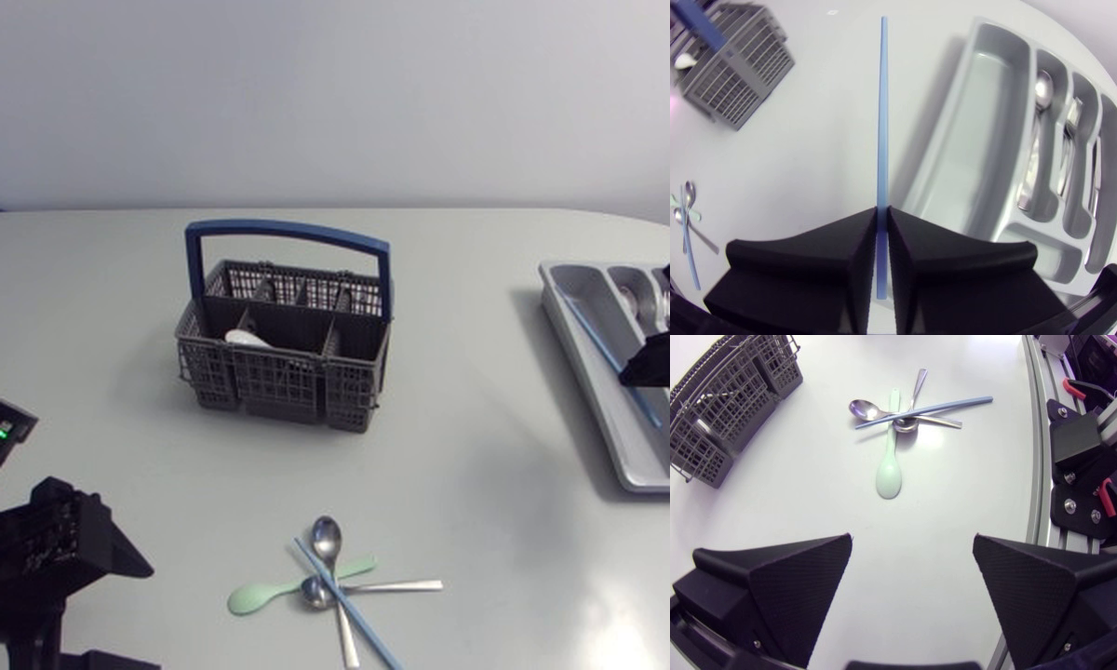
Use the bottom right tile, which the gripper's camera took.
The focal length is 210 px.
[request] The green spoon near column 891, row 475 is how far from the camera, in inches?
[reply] 8.0 inches.
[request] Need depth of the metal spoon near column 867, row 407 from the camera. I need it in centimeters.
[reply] 22.1 centimeters.
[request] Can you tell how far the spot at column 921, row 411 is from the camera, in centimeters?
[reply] 21.8 centimeters.
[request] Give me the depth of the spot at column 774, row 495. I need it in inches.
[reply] 8.2 inches.
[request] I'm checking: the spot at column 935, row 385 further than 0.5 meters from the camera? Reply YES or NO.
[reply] NO.
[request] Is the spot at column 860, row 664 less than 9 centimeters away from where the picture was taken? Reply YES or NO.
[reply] NO.
